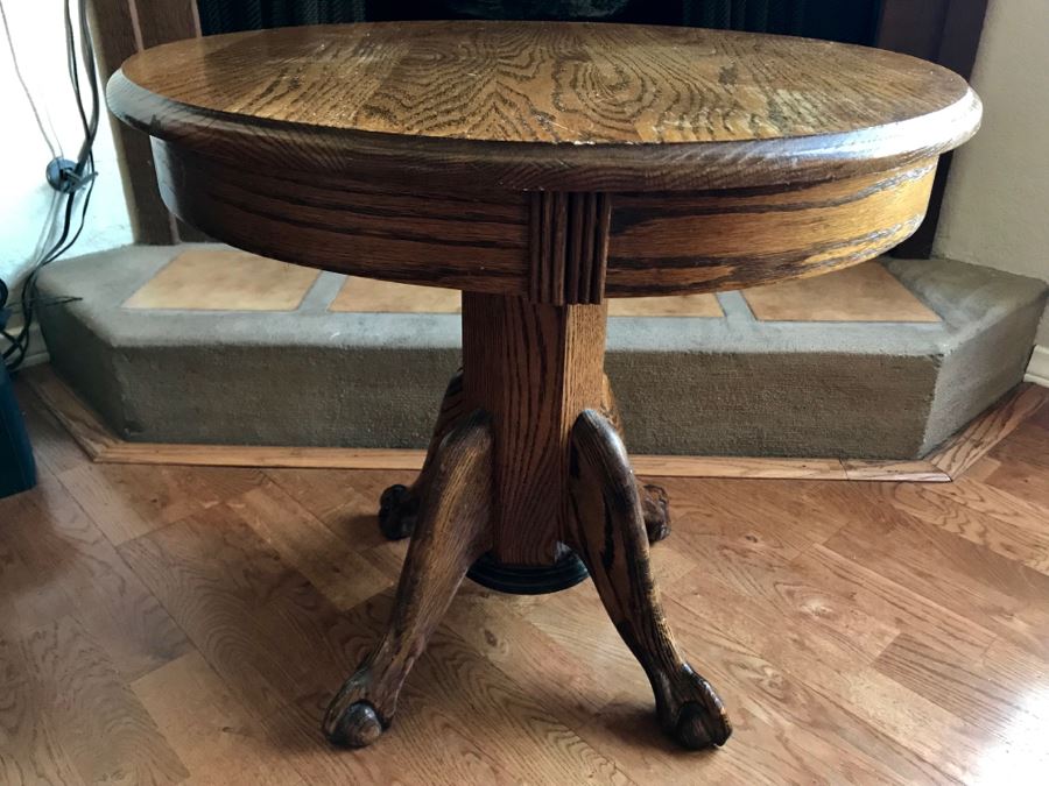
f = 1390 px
[INFO] the point at (x=1007, y=164) camera depth: 1.85 m
[INFO] Euclidean the oak tabletop at (x=557, y=97)–the point at (x=131, y=452): 0.89 m
[INFO] the oak tabletop compared to the ball and claw foot at (x=699, y=717), nearer: The oak tabletop
[INFO] the black ring at pedestal base camera range: 1.42 m
